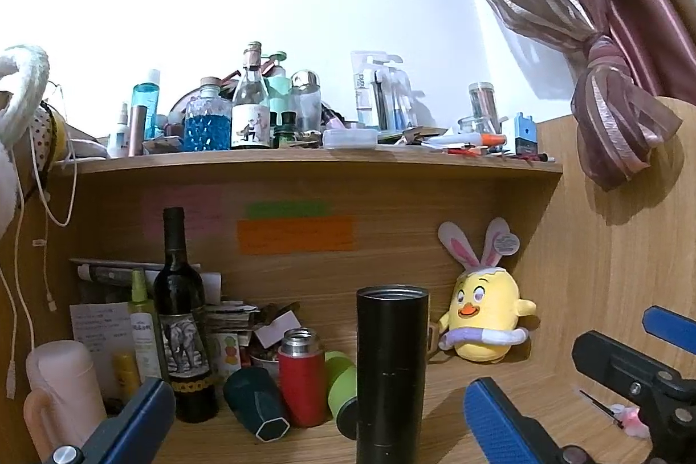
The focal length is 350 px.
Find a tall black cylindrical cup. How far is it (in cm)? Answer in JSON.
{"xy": [391, 312], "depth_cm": 27.4}
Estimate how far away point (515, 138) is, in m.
0.509
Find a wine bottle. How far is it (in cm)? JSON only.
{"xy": [179, 297], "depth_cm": 42.1}
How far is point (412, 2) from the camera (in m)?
0.589
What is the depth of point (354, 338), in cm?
68.0
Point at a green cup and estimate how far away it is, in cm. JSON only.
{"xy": [341, 369], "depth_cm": 48.3}
